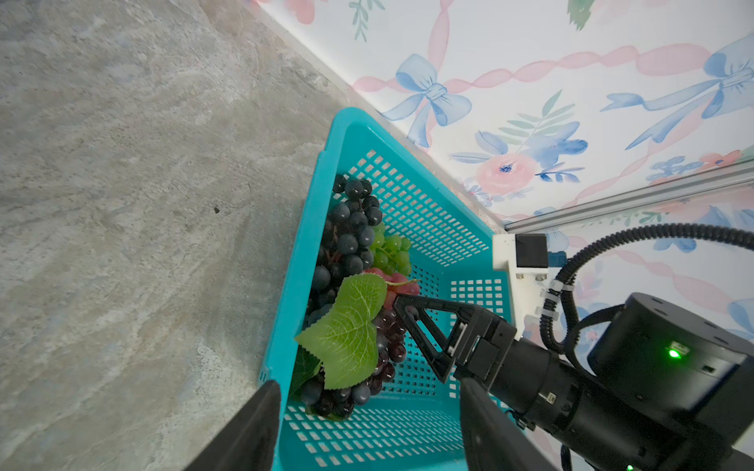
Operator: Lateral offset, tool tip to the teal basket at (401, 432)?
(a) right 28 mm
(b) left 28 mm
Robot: a
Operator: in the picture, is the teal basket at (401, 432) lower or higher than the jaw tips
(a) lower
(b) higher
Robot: a
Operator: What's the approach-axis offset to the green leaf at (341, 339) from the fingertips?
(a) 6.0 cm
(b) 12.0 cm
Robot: a
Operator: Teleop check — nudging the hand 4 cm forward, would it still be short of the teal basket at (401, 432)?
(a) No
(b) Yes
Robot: b
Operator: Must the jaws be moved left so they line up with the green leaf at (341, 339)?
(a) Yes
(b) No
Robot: a
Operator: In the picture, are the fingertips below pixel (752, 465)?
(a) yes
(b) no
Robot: b
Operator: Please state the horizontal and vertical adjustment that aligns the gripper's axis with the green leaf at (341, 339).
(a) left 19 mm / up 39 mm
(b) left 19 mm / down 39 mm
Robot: b
